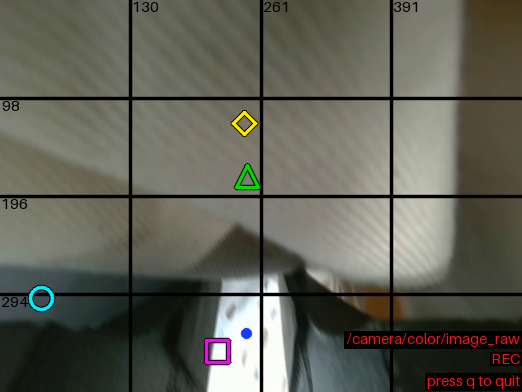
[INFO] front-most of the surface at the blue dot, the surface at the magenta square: the surface at the magenta square
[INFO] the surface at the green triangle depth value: 59 mm
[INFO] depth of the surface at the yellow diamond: 54 mm
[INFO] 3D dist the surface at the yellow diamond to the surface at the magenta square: 152 mm
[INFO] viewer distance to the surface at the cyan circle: 76 mm
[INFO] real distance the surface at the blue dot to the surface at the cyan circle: 151 mm
